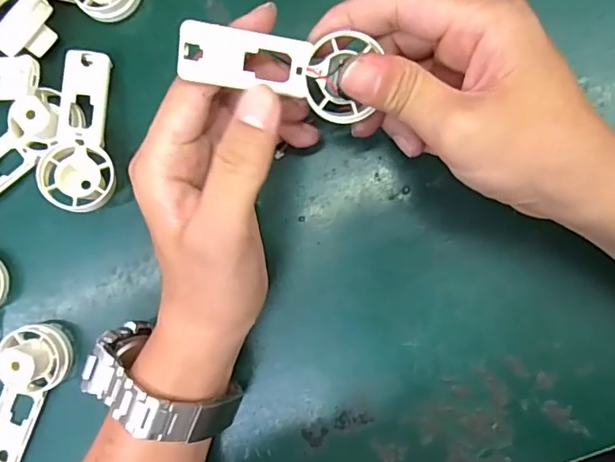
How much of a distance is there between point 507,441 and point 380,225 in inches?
5.79

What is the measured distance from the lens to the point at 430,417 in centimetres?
29.7

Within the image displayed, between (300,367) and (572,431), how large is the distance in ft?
0.535

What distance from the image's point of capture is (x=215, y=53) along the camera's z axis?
0.217 meters

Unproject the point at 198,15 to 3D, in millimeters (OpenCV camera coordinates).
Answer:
(-65, -130, 310)

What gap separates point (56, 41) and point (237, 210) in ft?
0.608

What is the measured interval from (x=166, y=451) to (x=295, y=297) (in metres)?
0.107

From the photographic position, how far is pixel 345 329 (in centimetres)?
30.3

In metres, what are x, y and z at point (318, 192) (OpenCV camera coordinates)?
(0.007, -0.023, 0.302)

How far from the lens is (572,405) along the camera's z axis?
290mm

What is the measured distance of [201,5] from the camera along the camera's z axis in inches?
12.14

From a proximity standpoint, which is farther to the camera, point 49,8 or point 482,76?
point 49,8

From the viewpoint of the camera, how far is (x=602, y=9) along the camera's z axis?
294 millimetres

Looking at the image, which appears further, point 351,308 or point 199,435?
point 351,308

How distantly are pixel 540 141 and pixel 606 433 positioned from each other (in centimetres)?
19.5

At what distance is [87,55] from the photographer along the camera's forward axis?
0.301 meters

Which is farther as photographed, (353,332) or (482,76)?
(353,332)

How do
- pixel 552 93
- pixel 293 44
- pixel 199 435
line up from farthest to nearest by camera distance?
pixel 199 435
pixel 293 44
pixel 552 93

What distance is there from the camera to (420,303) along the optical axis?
298mm

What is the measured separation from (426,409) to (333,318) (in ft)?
0.253

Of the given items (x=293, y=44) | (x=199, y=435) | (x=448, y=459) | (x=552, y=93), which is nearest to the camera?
(x=552, y=93)

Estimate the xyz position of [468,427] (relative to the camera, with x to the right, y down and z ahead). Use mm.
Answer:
(96, 116, 295)

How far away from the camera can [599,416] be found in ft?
0.944
